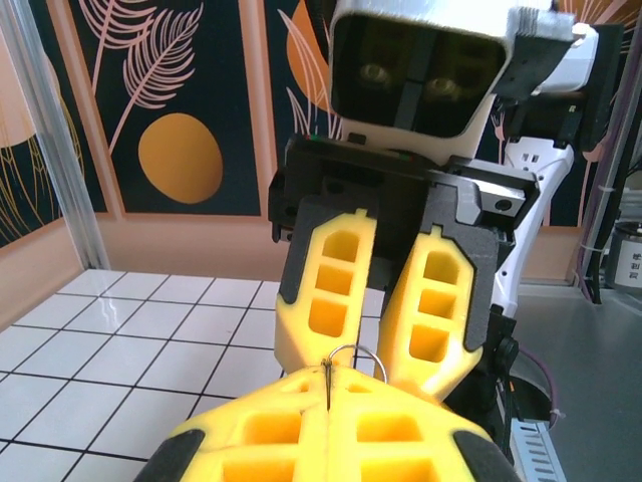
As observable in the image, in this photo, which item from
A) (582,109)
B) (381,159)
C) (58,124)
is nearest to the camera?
(381,159)

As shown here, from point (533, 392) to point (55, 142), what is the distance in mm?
940

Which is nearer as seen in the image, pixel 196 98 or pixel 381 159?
pixel 381 159

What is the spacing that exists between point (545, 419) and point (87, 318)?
0.720 metres

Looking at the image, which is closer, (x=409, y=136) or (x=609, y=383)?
(x=409, y=136)

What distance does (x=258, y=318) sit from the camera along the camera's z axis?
680 millimetres

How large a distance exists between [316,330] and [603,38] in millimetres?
415

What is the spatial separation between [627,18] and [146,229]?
92.7 cm

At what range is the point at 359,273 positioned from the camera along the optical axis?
124mm

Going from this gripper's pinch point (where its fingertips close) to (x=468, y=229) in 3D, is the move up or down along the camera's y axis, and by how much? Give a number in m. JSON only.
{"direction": "up", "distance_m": 0.039}

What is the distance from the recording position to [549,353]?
576mm

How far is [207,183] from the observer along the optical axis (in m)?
0.799

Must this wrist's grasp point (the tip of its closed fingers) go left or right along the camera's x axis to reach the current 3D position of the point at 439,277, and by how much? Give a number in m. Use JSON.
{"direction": "right", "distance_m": 0.040}

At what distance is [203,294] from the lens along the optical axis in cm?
75.1

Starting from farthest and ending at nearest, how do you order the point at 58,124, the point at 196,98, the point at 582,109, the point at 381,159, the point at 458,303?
the point at 58,124
the point at 196,98
the point at 582,109
the point at 381,159
the point at 458,303

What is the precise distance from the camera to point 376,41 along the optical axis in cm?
9.9

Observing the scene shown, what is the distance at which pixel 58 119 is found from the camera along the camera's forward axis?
775mm

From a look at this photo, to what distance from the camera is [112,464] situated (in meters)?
0.444

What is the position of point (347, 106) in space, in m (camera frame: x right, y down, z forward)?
(0.009, -0.044, 0.127)

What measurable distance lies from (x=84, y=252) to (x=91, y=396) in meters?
0.460

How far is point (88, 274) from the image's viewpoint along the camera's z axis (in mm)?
834

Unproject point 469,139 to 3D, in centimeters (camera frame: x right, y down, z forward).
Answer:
(5.5, -3.8, 14.4)

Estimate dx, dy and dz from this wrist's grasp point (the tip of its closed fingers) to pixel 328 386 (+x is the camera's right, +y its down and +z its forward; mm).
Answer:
(0, -5, -14)

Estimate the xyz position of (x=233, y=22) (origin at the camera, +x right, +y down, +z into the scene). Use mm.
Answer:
(-144, -370, 660)

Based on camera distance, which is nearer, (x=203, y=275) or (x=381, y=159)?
(x=381, y=159)

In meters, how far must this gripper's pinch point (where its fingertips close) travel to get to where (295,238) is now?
0.051

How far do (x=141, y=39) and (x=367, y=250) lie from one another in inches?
29.55
